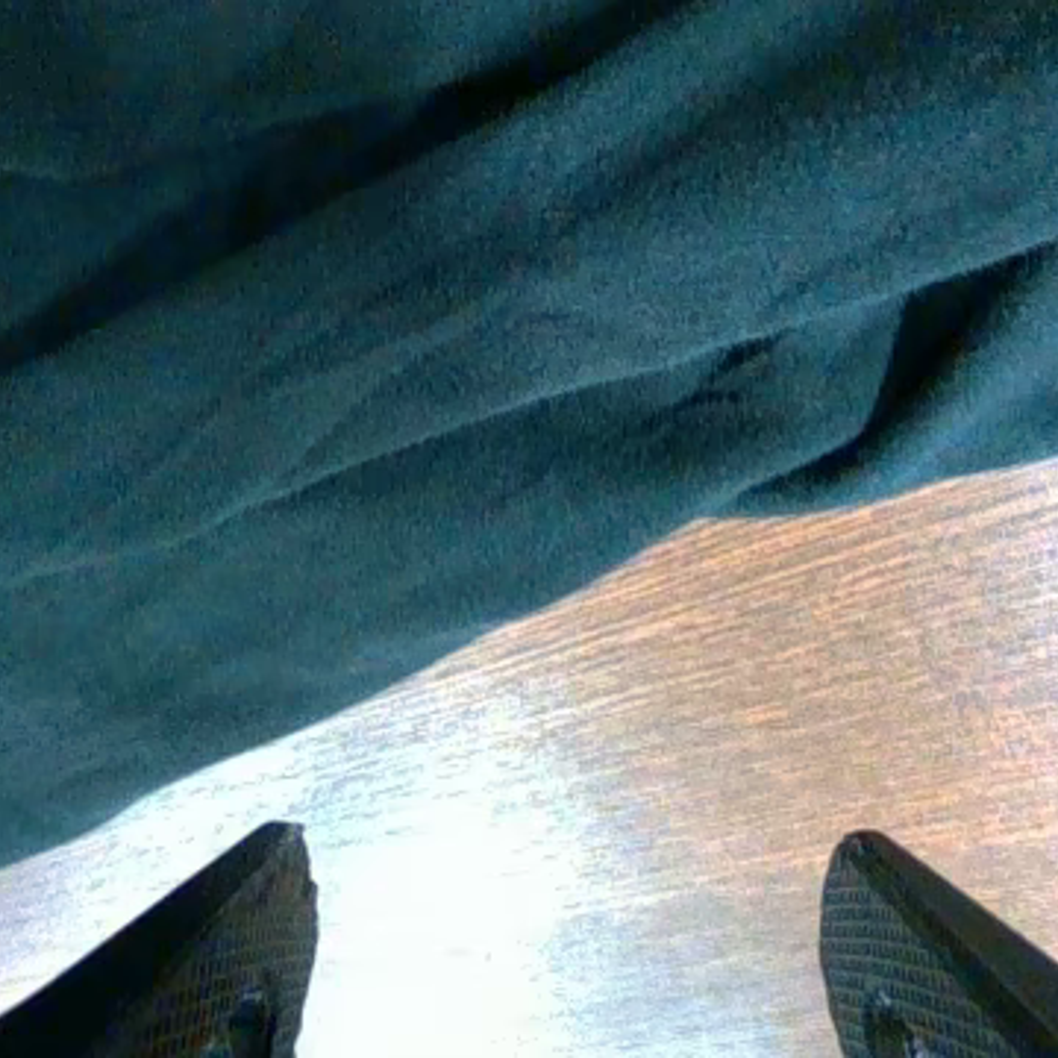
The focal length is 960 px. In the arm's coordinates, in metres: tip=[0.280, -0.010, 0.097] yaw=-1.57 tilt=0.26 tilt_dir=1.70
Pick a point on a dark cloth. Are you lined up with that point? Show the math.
Dark cloth: pixel (218, 327)
Where the gripper would land: (700, 496)
Error right in the image ≈ -0.088 m
Error up in the image ≈ 0.028 m
Image right, in the arm's axes = (cos(yaw), sin(yaw)) = (cos(-1.57), sin(-1.57)) = (0.001, -1.000)
Image up, in the arm's axes = (-sin(yaw), cos(yaw)) = (1.000, 0.001)
Move = error right * image right + error up * image up = -0.088 * (0.001, -1.000) + 0.028 * (1.000, 0.001) = (0.028, 0.088) m
New position = tip + move = (0.280, -0.010) + (0.028, 0.088) = (0.308, 0.078) m
Distance to move = sqrt(0.028^2 + 0.088^2) = 0.092 m
Lined up (within 0.02 m)? 0.092 >= 0.02, so no
